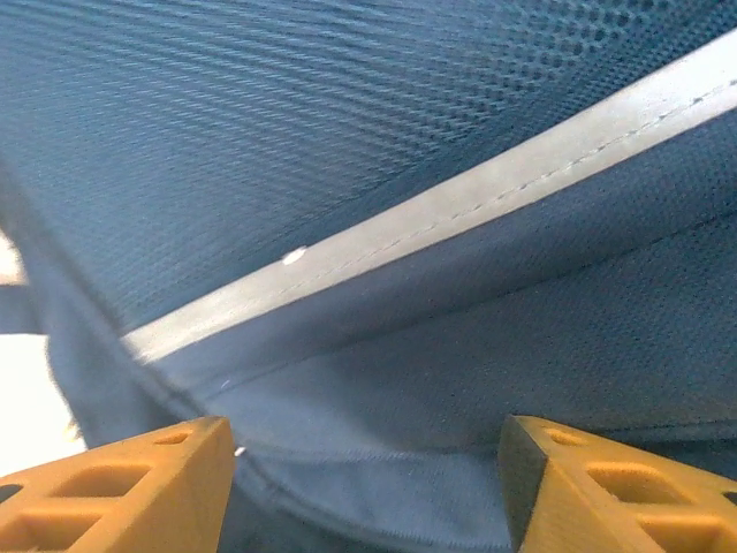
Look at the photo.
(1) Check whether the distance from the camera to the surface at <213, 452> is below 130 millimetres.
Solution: yes
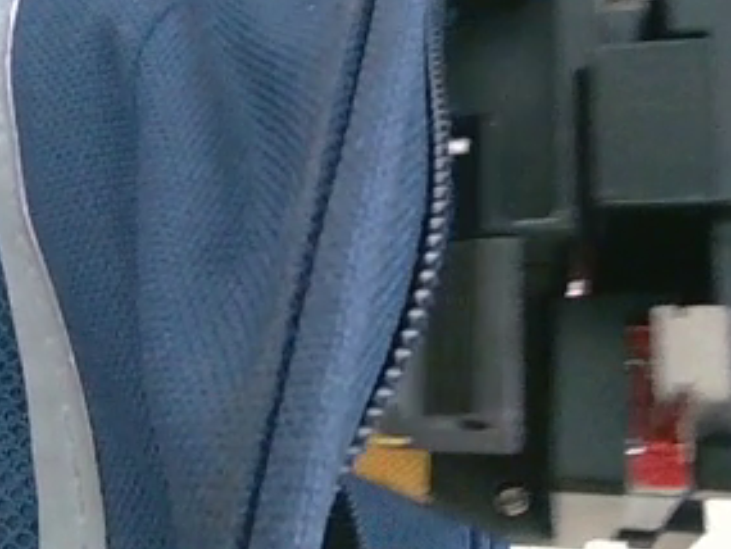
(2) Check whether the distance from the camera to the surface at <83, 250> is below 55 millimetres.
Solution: no
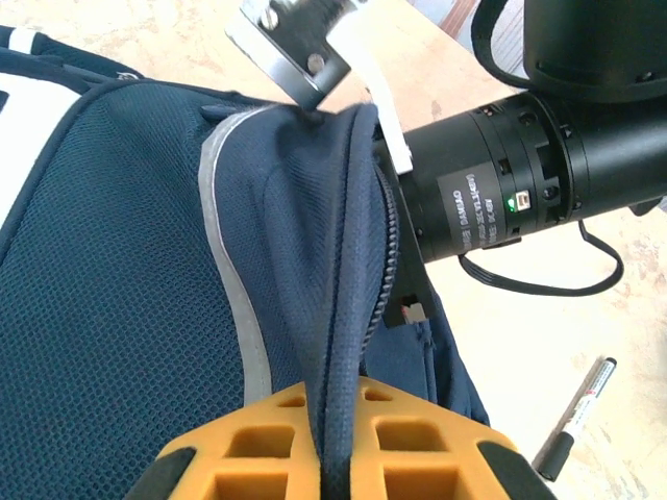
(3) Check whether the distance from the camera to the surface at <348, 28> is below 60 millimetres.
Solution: no
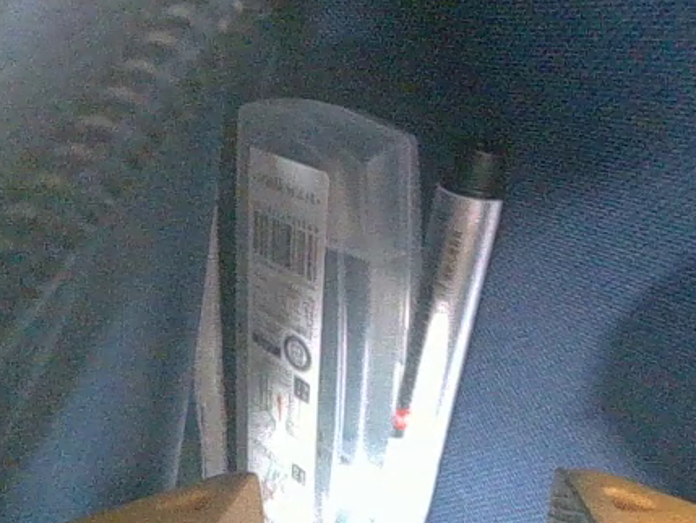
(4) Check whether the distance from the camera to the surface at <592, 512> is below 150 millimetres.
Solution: yes
